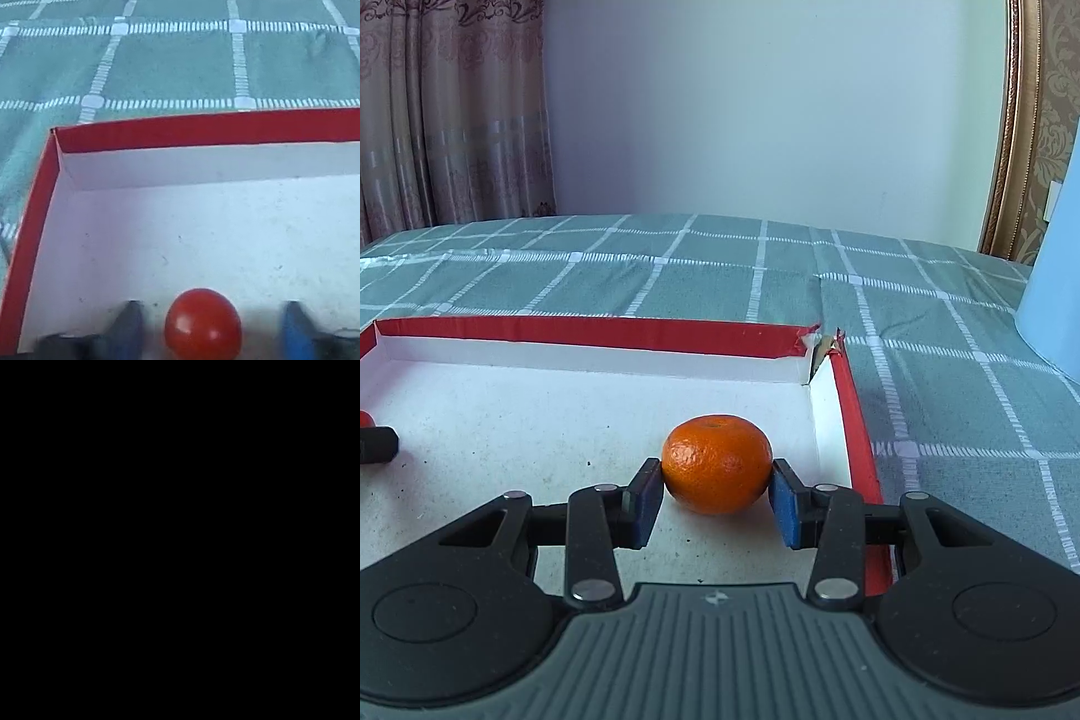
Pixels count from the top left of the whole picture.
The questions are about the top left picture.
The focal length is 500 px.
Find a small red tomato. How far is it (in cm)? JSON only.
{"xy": [201, 329], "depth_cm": 14.0}
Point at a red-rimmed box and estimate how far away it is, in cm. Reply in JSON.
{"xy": [317, 122], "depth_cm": 22.2}
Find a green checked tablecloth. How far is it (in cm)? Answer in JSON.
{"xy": [163, 55], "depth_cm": 33.4}
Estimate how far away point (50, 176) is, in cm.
19.8
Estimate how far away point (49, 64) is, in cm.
32.5
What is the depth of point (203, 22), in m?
0.378
